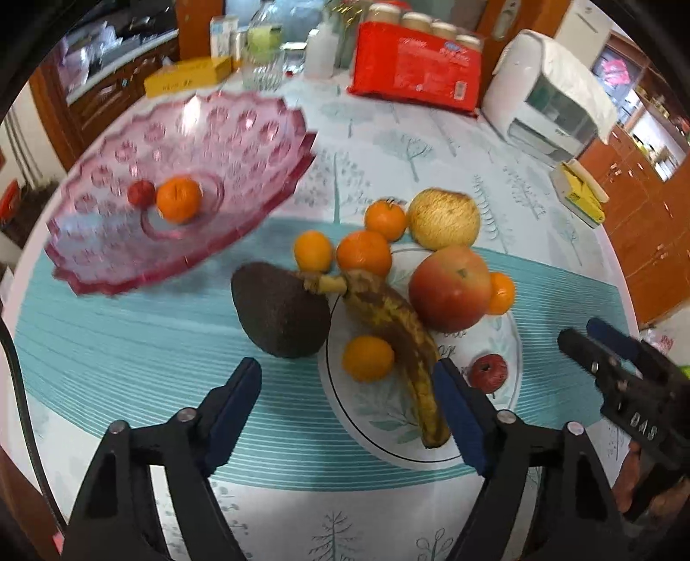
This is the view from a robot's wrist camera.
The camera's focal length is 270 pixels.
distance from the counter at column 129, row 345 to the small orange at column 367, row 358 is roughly 0.196 m
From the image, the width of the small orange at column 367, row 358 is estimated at 0.037 m.
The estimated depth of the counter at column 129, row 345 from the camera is 0.166 m.
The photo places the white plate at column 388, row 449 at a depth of 0.172 m.
